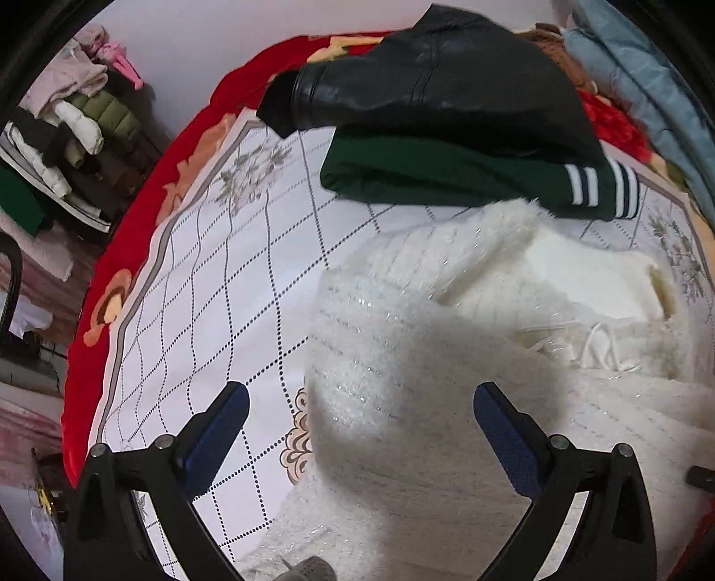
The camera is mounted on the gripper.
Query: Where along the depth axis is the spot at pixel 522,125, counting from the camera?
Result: 17.0 centimetres.
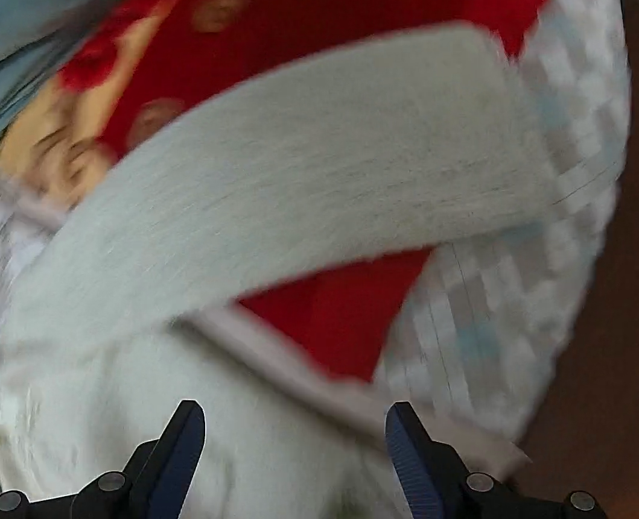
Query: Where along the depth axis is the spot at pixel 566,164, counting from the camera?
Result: 22.8 centimetres.
